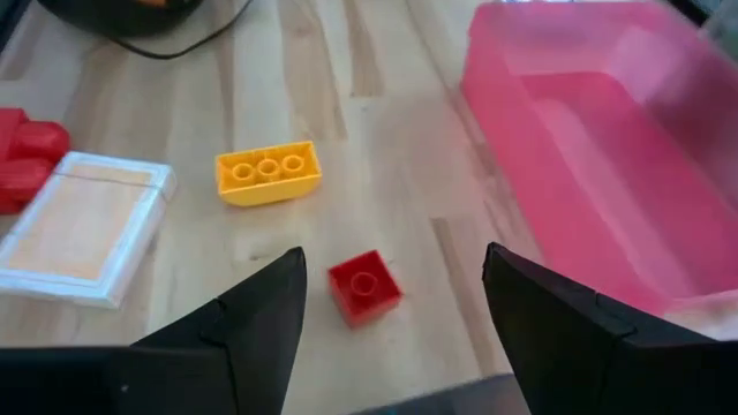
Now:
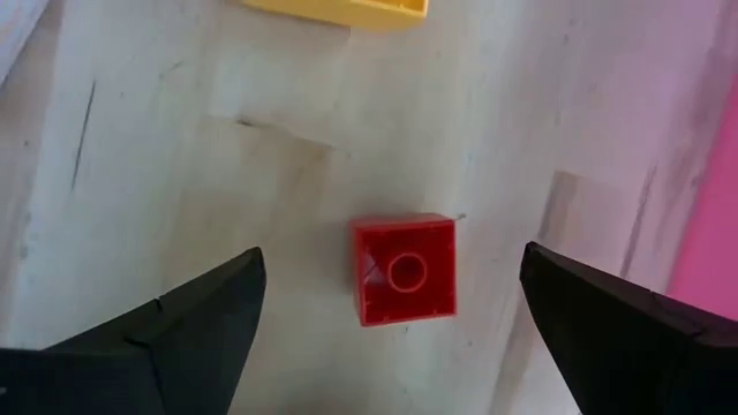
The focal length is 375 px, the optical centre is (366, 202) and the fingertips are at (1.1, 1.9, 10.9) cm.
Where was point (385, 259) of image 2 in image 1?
[347, 280]
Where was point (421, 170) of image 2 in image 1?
[355, 244]
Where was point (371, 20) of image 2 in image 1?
[298, 188]
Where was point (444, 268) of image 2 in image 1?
[383, 273]
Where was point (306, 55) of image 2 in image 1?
[275, 218]
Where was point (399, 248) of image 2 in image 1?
[353, 272]
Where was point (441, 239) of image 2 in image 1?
[373, 259]
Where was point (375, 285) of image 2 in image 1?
[347, 295]
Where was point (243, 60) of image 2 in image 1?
[246, 232]
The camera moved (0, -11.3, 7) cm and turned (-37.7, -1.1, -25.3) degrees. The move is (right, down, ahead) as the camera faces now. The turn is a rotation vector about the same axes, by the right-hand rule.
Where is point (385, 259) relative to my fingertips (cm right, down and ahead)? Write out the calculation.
Match in image 1: (347, 280)
Lens distortion: small
Without the rotation = (347, 280) rotated by (37.7, 1.1, 25.3) degrees = (377, 12)
Parallax in y = 12 − 259 = -247 px
Pixels from centre = 12 − 202 = -190 px
Depth = (focal length × move down − pixels from centre × move ahead) / parallax = (375 × (-11.3) − (-190) × 7) / (-247) = (-4237.5 − (-1330)) / (-247) = -2907.5 / (-247) = 11.8 cm
Right of the camera = (x − centre x) × depth / focal length = (385 − 366) × 11.8 / 375 = 0.6 cm
Down from the camera = (y − centre y) × depth / focal length = (259 − 202) × 11.8 / 375 = 1.8 cm
Offset = (right, down, depth) − fingertips = (0.6, 1.8, 11.8) − (1.1, 1.9, 10.9) = (-0.5, -0.1, 0.9) cm
Would the fingertips close on that exact spot? maybe
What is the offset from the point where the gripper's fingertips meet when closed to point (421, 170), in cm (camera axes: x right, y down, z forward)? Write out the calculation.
Match in image 1: (355, 244)
Lens distortion: small
Without the rotation = (355, 244) rotated by (37.7, 1.1, 25.3) degrees = (403, -26)
Parallax in y = -26 − 170 = -196 px
Pixels from centre = -26 − 202 = -228 px
Depth = (focal length × move down − pixels from centre × move ahead) / parallax = (375 × (-11.3) − (-228) × 7) / (-196) = (-4237.5 − (-1596)) / (-196) = -2641.5 / (-196) = 13.5 cm
Right of the camera = (x − centre x) × depth / focal length = (421 − 366) × 13.5 / 375 = 2.0 cm
Down from the camera = (y − centre y) × depth / focal length = (170 − 202) × 13.5 / 375 = -1.2 cm
Offset = (right, down, depth) − fingertips = (2.0, -1.2, 13.5) − (1.1, 1.9, 10.9) = (0.9, -3.1, 2.6) cm
Would the fingertips close on that exact spot? no
